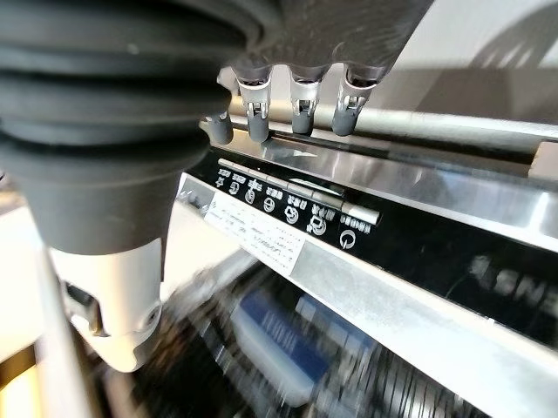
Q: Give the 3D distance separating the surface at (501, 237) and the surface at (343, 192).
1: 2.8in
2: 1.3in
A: 1
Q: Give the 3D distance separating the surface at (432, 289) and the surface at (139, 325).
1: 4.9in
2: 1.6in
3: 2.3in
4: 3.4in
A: 1
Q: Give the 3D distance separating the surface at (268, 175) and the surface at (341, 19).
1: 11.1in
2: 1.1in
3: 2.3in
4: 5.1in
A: 4
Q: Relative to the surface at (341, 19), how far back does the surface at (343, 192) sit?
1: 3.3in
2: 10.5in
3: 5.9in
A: 1
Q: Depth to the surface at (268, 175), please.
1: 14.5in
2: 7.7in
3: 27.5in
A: 2
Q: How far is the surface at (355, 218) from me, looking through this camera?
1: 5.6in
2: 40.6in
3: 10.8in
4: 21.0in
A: 1
